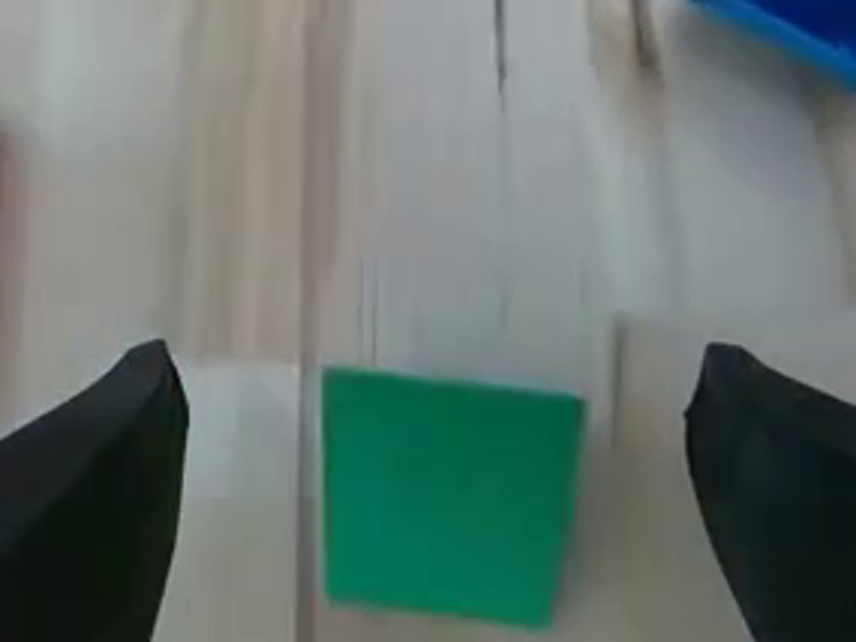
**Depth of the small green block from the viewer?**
Roughly 11.7 cm.

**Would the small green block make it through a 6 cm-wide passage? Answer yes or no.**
Yes.

